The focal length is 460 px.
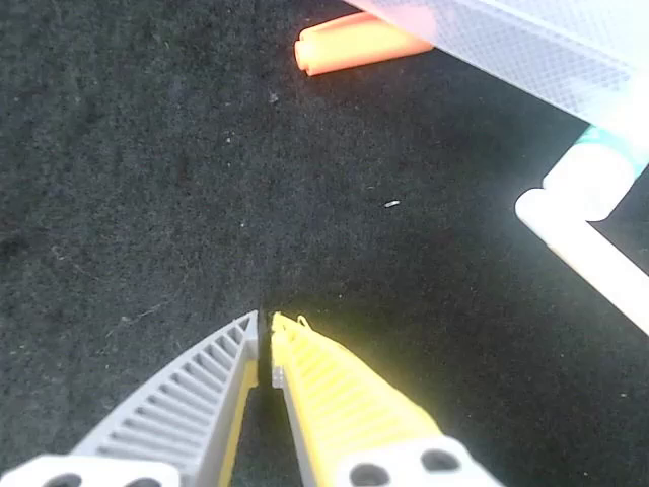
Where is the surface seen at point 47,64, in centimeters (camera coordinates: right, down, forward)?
(-8.2, -5.3, 14.2)

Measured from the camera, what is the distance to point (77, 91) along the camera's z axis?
142 mm

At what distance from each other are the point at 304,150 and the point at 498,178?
0.06 meters

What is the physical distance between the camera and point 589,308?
0.14 meters

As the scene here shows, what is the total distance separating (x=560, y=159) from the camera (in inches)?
5.68

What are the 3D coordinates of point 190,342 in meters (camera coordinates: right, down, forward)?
(-0.036, 0.031, 0.137)

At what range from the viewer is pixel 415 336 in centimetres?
13.9

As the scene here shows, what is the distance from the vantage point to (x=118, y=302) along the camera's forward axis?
0.451 ft

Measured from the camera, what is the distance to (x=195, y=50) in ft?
0.47

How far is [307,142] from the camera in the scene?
143 mm

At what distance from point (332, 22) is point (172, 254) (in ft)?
0.28

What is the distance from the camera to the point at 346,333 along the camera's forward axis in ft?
0.46

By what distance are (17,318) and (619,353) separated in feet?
0.59

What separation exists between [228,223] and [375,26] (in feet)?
0.24

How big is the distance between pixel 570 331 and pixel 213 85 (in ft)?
0.43

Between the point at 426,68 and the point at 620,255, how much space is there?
8.1 centimetres

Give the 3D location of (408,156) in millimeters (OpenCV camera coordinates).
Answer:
(29, -25, 143)

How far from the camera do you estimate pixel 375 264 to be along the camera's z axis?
140 millimetres
